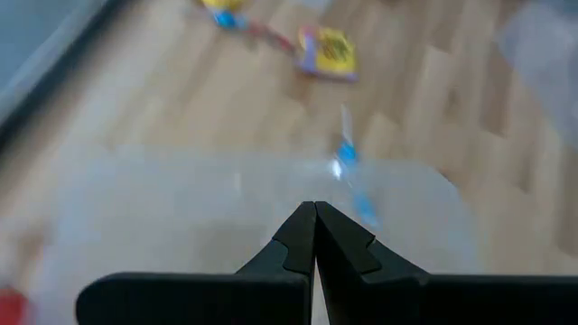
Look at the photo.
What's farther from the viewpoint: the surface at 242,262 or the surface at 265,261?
the surface at 242,262

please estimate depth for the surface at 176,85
That's 36.1 cm.

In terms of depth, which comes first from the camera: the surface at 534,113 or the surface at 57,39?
Pretty sure it's the surface at 57,39.

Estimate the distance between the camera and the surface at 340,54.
Roughly 39.5 cm from the viewpoint.

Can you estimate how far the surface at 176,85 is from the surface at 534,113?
~49.0 cm

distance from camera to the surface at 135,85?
35.5 cm from the camera.

